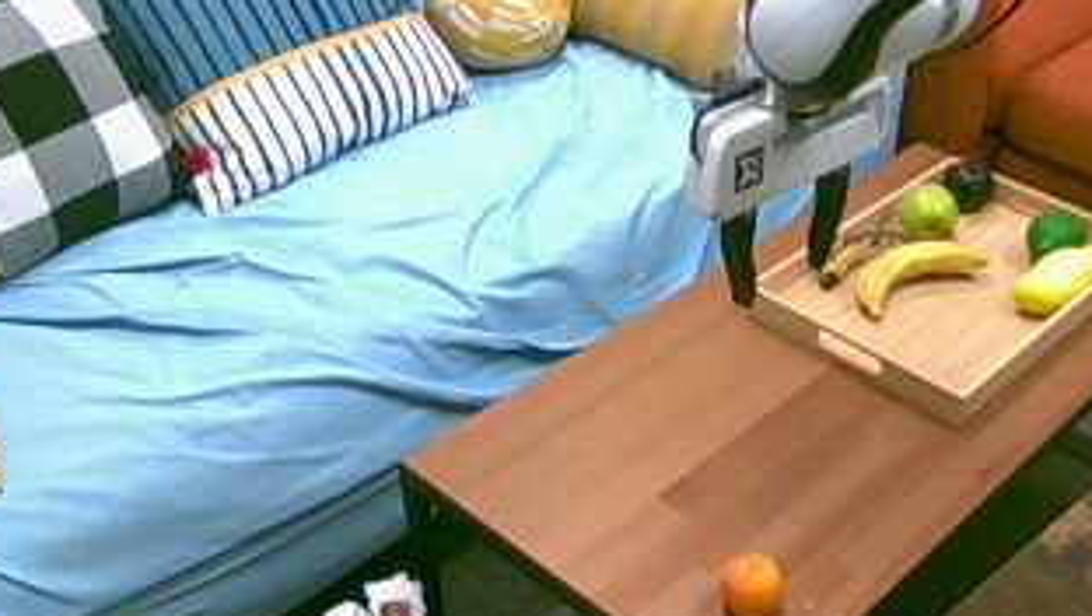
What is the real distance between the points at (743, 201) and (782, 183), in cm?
4.2
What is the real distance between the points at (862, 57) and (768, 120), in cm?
17.1
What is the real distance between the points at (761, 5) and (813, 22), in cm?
4.1
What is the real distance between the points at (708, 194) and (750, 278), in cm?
10.4
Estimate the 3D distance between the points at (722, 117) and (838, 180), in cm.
15.7
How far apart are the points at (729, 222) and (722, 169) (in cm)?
7.4
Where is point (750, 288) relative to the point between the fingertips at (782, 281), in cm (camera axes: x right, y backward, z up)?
-2.8, 4.5, -0.6
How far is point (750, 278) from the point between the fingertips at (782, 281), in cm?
5.9
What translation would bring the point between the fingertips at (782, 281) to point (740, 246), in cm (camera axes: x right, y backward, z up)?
-3.8, 6.5, 2.6
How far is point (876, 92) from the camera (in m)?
1.103
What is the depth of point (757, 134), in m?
1.025
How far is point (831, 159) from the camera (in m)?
1.099
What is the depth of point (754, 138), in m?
1.024
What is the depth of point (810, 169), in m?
1.085
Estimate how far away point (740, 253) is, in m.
1.090
